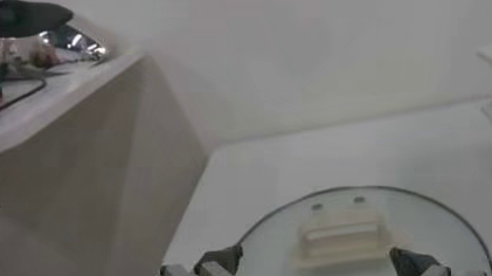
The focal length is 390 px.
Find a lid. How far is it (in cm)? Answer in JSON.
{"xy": [318, 245], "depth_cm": 39.6}
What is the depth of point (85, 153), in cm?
75.5
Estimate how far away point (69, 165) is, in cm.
77.0
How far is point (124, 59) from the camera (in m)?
0.597
